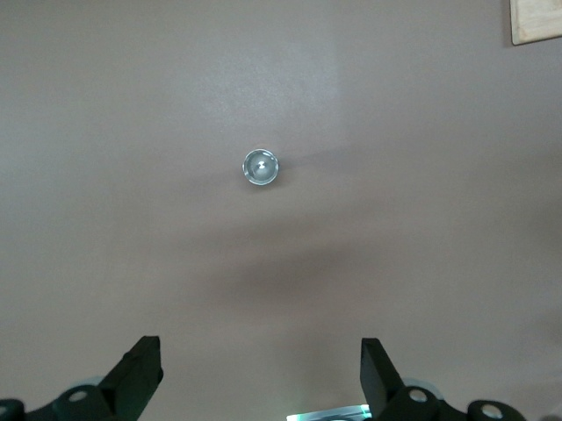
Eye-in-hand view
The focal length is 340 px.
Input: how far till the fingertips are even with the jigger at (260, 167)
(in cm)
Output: 39.8 cm
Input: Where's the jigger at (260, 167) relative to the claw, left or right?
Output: Left
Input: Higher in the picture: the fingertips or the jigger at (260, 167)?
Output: The jigger at (260, 167)
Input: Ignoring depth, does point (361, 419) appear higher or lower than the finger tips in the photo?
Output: Lower
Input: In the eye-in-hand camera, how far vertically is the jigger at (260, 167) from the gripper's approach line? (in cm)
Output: Up: 10.2 cm
